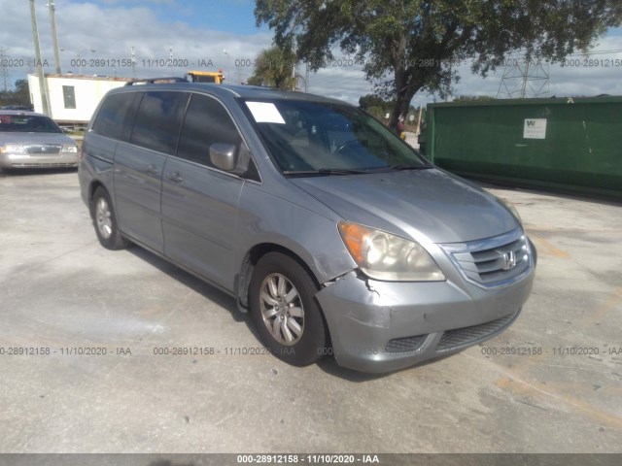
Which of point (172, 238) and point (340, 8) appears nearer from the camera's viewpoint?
point (172, 238)

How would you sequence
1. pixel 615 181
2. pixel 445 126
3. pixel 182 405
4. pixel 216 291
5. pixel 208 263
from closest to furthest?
pixel 182 405, pixel 208 263, pixel 216 291, pixel 615 181, pixel 445 126

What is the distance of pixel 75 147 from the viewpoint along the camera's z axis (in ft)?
38.5

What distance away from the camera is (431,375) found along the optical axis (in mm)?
3271

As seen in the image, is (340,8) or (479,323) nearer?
(479,323)

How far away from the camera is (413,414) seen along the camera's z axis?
2.87 m

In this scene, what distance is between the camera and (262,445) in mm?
2570

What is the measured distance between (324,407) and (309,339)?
0.39 metres

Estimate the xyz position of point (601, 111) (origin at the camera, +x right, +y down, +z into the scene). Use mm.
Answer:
(5298, -2227, 9195)

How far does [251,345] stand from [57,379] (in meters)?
1.23

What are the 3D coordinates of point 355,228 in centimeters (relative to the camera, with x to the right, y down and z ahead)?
(25, -2, 281)

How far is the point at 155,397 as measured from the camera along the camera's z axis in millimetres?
2930

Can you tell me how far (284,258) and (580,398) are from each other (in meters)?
2.00

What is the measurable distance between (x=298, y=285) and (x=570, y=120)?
8731 millimetres

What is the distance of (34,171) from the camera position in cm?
1210

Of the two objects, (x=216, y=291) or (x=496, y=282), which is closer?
(x=496, y=282)

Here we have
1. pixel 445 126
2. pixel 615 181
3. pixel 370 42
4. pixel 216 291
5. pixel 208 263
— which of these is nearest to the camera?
pixel 208 263

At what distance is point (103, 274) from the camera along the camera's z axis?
195 inches

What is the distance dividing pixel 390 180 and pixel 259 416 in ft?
5.90

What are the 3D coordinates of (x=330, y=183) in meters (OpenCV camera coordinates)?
(0.13, -0.32, 3.27)

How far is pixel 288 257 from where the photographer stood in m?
3.05

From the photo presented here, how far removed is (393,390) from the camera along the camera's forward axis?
3084 millimetres

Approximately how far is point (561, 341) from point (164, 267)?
12.0ft
